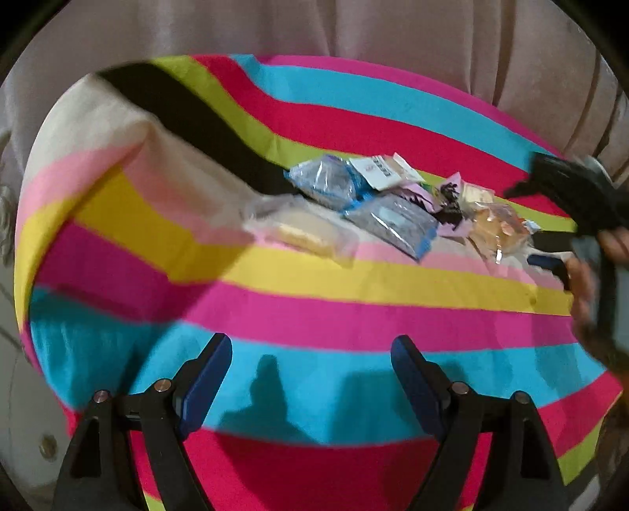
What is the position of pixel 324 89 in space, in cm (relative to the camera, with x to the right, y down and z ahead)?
(1.8, -24.8, 26.6)

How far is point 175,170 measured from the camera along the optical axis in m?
0.15

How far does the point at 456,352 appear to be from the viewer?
0.15 m

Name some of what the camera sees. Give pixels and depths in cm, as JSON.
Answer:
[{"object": "orange-brown pastry packet", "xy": [499, 228], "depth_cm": 21.0}, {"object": "striped cloth", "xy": [315, 315], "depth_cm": 16.8}, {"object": "pale cake", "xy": [302, 232], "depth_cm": 22.1}, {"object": "white packet", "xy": [378, 171], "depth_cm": 25.7}]

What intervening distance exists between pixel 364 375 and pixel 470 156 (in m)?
0.34

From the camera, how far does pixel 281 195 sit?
0.26 metres

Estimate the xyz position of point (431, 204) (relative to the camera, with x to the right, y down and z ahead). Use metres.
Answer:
(0.141, -0.077, 0.251)

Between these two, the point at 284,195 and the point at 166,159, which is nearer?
the point at 166,159

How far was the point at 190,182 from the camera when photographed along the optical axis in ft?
0.57

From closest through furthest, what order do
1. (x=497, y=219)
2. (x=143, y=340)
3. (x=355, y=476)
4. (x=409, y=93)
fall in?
(x=355, y=476) → (x=143, y=340) → (x=497, y=219) → (x=409, y=93)

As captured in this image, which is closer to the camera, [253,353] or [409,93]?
[253,353]

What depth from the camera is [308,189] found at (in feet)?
0.81

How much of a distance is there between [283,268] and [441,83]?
0.36 meters

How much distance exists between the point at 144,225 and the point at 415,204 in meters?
0.26

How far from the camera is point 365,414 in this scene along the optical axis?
0.12 meters

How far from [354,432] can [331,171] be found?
241 mm

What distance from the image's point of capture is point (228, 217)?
223 millimetres

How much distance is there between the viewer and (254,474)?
96 millimetres
